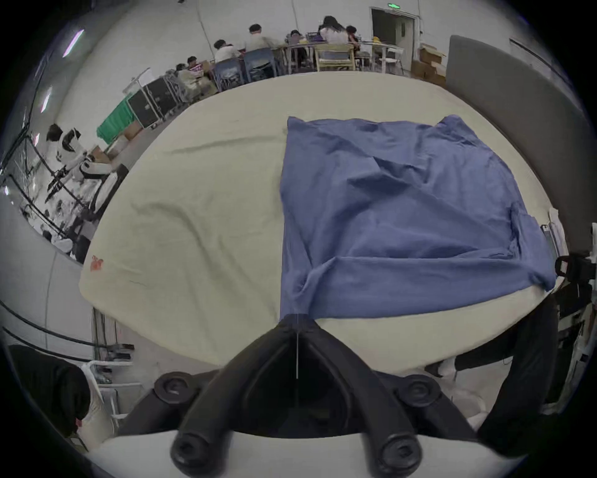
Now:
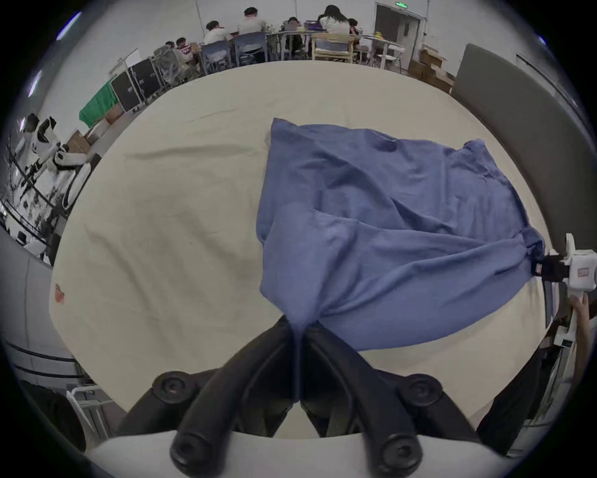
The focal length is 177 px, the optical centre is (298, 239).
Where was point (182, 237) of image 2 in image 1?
[230, 188]
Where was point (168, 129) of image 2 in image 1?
[204, 132]
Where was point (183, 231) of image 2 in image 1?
[231, 184]
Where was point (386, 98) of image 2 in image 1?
[376, 96]
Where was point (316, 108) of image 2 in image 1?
[320, 109]
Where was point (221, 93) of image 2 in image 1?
[243, 104]
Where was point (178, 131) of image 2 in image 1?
[214, 132]
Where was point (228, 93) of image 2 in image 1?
[249, 104]
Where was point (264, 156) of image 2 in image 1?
[285, 140]
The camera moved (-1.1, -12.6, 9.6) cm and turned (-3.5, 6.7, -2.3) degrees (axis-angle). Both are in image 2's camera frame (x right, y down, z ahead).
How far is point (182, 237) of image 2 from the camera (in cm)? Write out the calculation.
Same point in image 1: (230, 188)
Lens distortion: too large to triangulate
Depth by eye ~ 20.8 cm
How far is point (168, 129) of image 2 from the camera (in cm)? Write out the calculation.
Same point in image 1: (204, 132)
Lens distortion: too large to triangulate
Depth by eye ~ 35.9 cm
